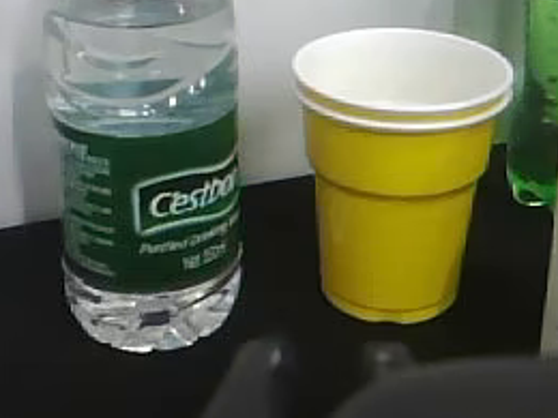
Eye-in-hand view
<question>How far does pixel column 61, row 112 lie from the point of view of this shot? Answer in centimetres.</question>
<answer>~31.1 cm</answer>
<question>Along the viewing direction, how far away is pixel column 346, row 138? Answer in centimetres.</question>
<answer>~32.5 cm</answer>
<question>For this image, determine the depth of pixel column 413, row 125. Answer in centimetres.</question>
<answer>~31.5 cm</answer>
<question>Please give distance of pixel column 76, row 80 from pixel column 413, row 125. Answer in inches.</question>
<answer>~3.9 in</answer>
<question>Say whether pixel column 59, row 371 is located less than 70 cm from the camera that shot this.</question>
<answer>yes</answer>
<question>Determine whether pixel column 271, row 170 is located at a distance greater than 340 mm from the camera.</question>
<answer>yes</answer>
